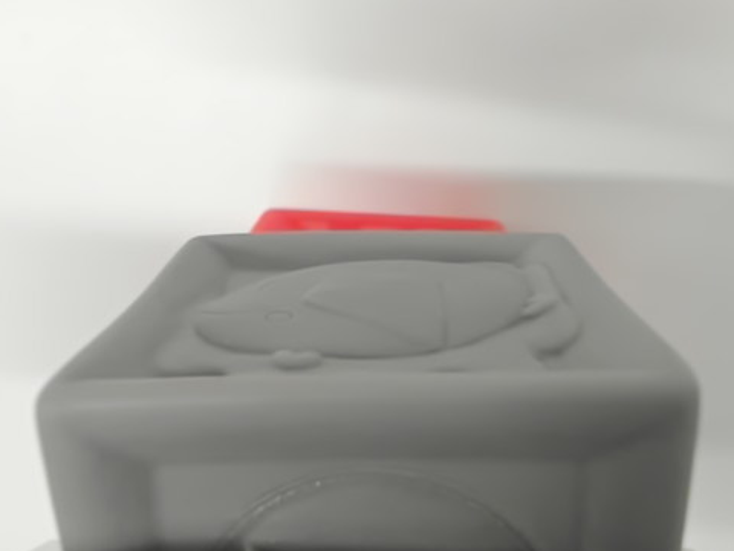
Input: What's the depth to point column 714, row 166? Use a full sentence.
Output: The distance from the camera to point column 714, row 166 is 17.1cm.
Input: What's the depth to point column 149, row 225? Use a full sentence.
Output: The distance from the camera to point column 149, row 225 is 17.9cm.
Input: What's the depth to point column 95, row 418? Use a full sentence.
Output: The distance from the camera to point column 95, row 418 is 7.5cm.
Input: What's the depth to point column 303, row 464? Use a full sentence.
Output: The distance from the camera to point column 303, row 464 is 7.5cm.
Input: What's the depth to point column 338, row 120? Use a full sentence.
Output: The distance from the camera to point column 338, row 120 is 17.2cm.
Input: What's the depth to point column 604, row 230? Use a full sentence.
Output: The distance from the camera to point column 604, row 230 is 17.6cm.
